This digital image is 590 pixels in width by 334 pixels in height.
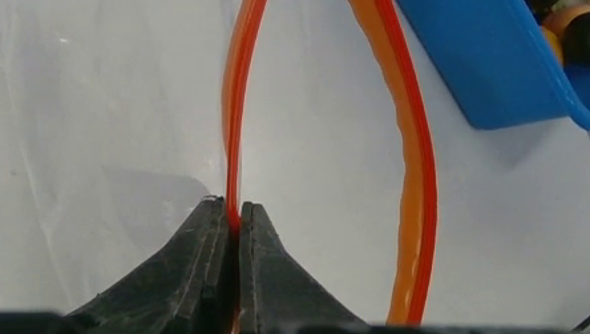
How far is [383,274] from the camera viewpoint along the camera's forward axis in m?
0.511

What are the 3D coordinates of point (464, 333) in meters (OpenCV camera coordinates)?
(0.010, 0.010, 0.035)

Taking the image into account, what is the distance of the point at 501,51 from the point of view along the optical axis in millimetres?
549

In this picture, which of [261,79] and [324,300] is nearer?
[324,300]

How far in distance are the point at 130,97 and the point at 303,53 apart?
0.591ft

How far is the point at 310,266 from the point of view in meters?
0.468

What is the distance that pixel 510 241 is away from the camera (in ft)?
2.047

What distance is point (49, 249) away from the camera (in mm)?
357

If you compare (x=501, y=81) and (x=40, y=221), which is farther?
(x=501, y=81)

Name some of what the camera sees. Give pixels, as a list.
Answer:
- red-orange zipper (246, 47)

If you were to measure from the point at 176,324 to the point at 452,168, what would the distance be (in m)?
0.559

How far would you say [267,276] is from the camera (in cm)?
9.3

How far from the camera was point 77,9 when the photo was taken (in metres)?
0.401

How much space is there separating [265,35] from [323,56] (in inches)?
2.49

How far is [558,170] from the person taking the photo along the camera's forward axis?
0.712 metres

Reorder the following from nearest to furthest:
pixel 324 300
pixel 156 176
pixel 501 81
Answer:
pixel 324 300 < pixel 156 176 < pixel 501 81

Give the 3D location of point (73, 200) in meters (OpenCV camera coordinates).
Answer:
(-0.143, 0.021, 0.365)

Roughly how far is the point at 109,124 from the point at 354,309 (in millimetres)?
248
